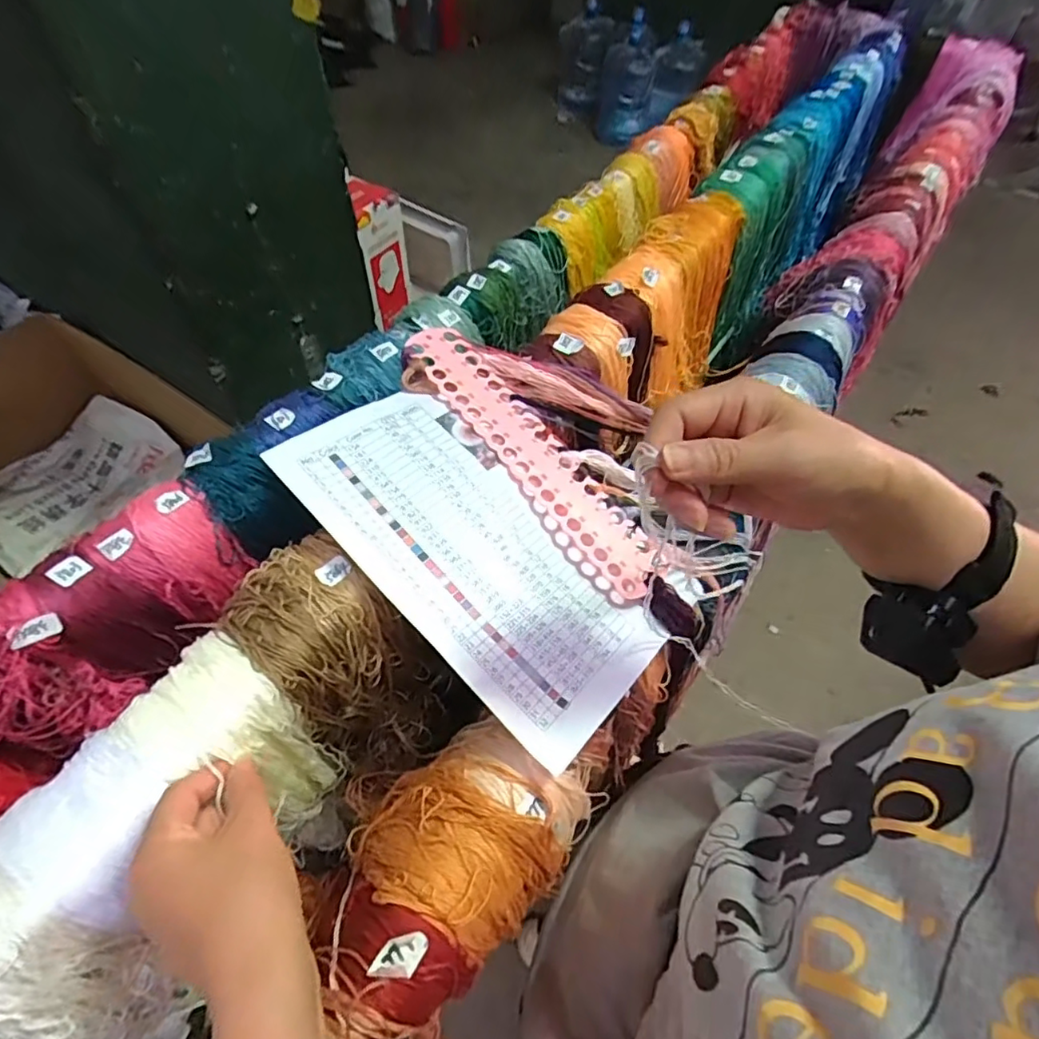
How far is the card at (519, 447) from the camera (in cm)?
50.1
